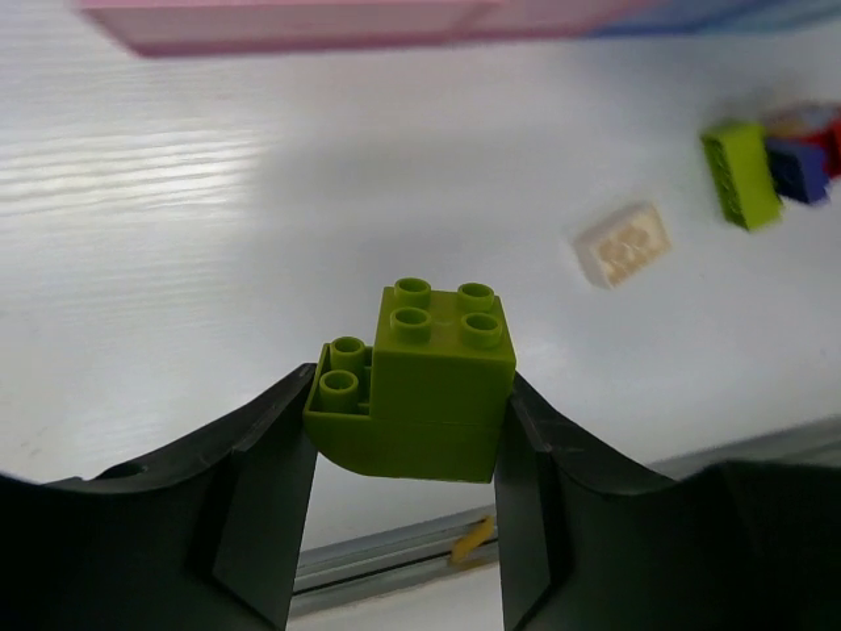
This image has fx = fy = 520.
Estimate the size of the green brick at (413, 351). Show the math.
Physical size: about 5.1 cm
Opposite edges: (403, 477), (419, 278)
Size in the image = sqrt((419 - 403)^2 + (477 - 278)^2) = 200 px
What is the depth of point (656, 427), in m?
0.37
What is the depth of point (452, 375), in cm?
11.5
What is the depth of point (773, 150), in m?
0.29
